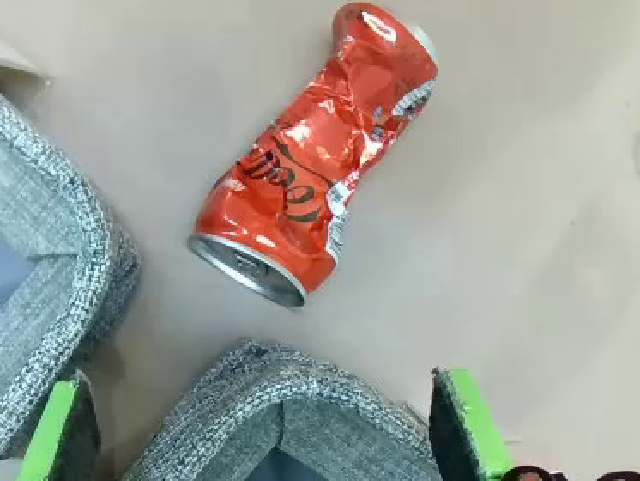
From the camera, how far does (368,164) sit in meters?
0.252

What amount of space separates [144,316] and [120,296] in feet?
0.056

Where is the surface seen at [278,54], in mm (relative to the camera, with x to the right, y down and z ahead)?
(-18, -85, 275)

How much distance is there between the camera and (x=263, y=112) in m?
0.270

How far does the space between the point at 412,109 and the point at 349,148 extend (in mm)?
39

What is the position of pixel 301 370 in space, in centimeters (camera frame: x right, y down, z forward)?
(-0.5, 3.7, 17.5)

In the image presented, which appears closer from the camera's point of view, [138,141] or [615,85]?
[138,141]

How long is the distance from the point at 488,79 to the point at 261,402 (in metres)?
0.213

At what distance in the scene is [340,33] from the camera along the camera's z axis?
24.7cm

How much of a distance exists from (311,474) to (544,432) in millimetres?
125

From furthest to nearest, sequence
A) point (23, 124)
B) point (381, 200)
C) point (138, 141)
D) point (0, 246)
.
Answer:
point (381, 200) > point (138, 141) > point (0, 246) > point (23, 124)

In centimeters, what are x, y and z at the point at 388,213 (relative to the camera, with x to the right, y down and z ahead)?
(3.1, -1.2, 28.0)

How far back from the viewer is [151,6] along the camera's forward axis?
0.262 metres

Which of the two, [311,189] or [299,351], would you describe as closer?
[311,189]

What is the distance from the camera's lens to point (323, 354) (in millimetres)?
265

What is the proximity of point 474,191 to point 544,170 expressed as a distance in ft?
0.147

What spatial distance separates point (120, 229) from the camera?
0.792 feet

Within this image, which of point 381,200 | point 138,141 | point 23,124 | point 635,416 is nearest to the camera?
point 23,124

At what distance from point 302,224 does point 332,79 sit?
59 millimetres

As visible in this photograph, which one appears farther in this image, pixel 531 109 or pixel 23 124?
pixel 531 109

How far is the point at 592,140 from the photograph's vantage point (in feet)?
1.040

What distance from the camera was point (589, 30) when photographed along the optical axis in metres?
0.327

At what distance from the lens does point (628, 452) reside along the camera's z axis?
0.304 metres
